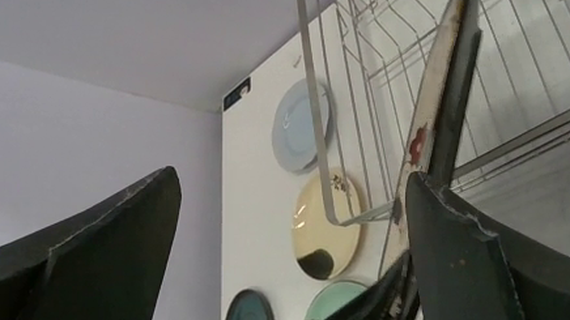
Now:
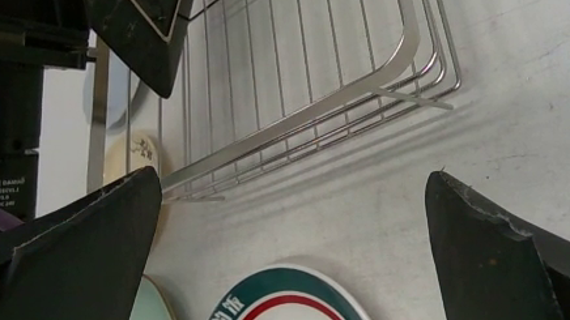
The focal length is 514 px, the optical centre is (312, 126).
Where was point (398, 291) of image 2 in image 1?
out of view
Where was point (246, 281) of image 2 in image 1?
hidden
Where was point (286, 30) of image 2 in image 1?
hidden
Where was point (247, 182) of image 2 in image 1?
hidden
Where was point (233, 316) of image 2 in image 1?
hidden
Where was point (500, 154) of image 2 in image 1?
out of view
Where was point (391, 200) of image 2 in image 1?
out of view
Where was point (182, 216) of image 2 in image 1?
[387, 231]
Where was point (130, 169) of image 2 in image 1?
[332, 198]
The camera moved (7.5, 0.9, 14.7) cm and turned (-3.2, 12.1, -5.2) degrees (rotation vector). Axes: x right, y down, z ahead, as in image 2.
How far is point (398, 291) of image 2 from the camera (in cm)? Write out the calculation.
Match in image 1: out of view, so can't triangulate
Estimated depth ≈ 33.6 cm
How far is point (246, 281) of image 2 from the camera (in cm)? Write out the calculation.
Match in image 1: hidden, so can't triangulate
Estimated depth ≈ 40.0 cm
